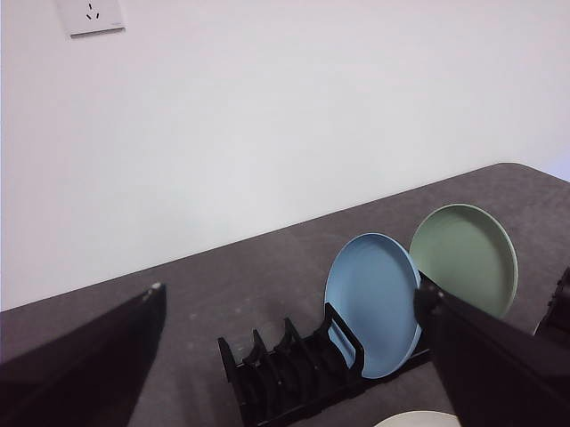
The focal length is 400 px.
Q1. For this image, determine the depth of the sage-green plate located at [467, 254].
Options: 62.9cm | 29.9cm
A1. 62.9cm

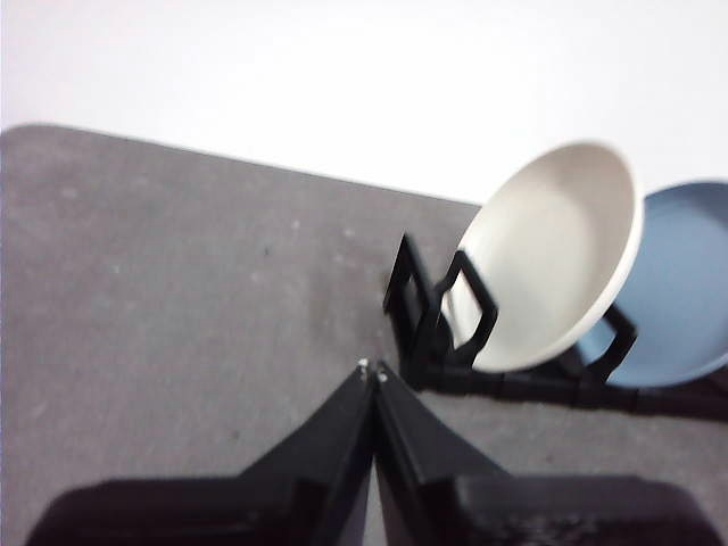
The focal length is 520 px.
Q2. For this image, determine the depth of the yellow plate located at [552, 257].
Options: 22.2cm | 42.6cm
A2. 42.6cm

